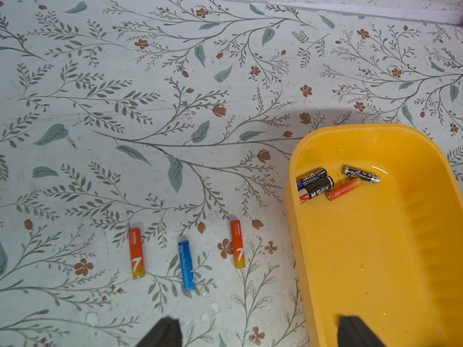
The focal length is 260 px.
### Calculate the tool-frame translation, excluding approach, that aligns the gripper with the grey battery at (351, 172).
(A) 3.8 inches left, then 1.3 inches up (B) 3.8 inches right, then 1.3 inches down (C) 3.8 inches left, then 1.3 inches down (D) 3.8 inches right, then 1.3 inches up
B

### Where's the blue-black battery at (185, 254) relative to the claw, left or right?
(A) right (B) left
B

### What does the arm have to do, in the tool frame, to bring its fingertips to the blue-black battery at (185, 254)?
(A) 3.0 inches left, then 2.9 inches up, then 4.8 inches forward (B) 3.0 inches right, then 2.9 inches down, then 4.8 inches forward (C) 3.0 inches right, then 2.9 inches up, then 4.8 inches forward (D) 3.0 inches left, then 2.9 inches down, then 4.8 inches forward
D

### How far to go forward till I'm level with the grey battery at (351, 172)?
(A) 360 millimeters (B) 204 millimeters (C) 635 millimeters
B

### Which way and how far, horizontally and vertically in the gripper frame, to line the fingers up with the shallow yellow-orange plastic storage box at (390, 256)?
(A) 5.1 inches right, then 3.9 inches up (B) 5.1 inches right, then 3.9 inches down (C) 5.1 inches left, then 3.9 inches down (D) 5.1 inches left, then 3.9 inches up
B

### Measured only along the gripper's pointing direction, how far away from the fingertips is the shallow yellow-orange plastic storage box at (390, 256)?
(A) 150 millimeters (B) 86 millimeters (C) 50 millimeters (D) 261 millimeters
A

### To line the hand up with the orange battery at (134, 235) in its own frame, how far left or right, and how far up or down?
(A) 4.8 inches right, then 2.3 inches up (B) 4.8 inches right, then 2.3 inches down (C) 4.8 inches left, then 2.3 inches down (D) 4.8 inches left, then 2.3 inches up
C

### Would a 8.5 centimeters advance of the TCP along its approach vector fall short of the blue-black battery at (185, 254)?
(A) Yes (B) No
A

